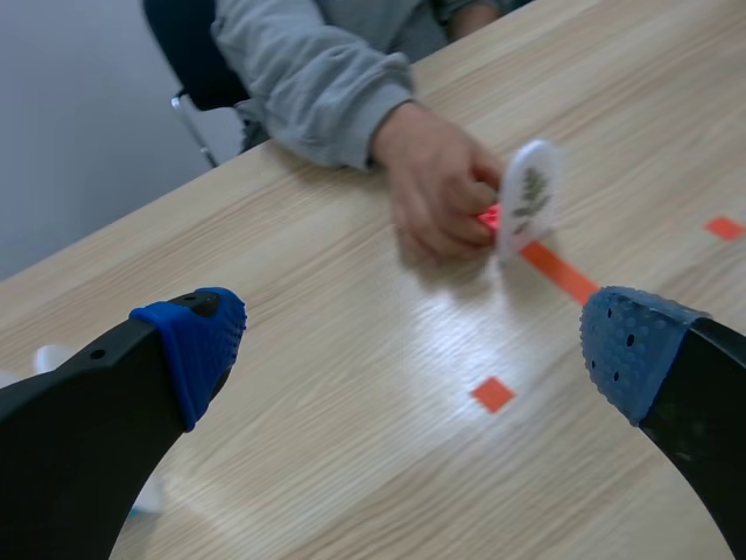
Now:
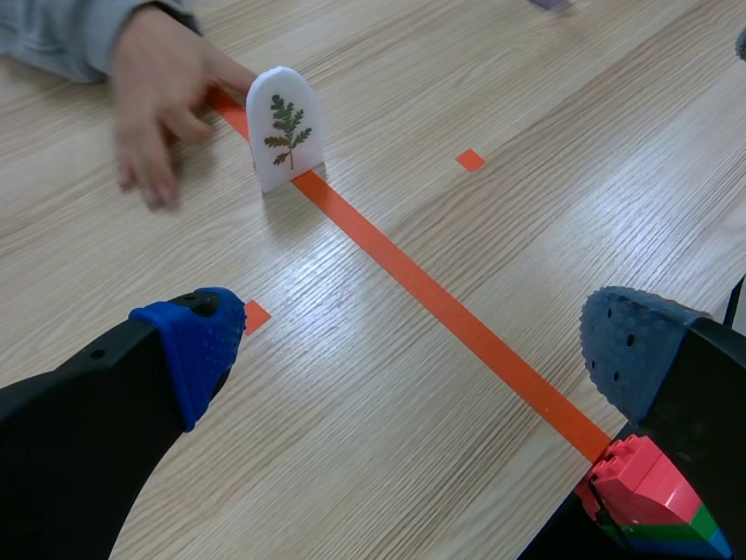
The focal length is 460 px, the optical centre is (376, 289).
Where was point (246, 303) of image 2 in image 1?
[488, 379]
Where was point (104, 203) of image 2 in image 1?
[344, 274]
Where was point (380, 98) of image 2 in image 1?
[605, 165]
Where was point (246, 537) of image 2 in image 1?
out of view
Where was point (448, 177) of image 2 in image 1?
[698, 248]
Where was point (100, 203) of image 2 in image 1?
[341, 274]
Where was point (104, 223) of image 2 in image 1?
[345, 292]
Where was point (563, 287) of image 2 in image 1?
out of view
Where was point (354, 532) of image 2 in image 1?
out of view
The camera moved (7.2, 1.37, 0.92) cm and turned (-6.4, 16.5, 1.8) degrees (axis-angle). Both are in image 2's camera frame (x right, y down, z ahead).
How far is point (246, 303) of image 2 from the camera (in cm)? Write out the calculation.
Match in image 1: (488, 379)
Lens distortion: small
Without the rotation = (488, 379) rotated by (6.4, -16.5, -1.8) degrees = (354, 323)
Shift in x = 354 - 246 = 108 px
Pixels from centre = 354 - 376 = -22 px
Depth = (focal length * move right - pixels from centre * move ahead) / shift = (460 * 7.2 - (-22) * 0.92) / 108 = (3312 - (-20.24)) / 108 = 3332.24 / 108 = 30.9 cm
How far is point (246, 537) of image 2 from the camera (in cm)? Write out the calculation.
Match in image 1: out of view, so can't triangulate
Depth: about 24.1 cm
